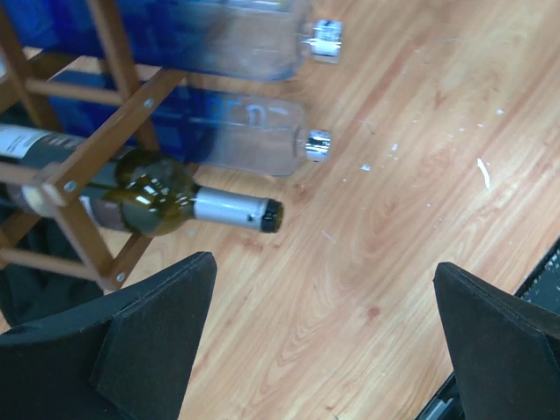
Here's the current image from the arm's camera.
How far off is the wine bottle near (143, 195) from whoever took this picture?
The wine bottle near (143, 195) is at a depth of 11.8 inches.
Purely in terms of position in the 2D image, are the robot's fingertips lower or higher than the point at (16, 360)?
The robot's fingertips are higher in the 2D image.
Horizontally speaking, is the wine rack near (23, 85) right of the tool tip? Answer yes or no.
no
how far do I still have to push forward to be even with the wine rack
The approach-axis offset between the TCP and the wine rack is 8.2 inches.
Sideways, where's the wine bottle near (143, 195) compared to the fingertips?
The side-to-side move that centers the gripper on the wine bottle near (143, 195) is 5.7 inches left.
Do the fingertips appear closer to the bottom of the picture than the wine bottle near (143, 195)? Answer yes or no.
Yes.
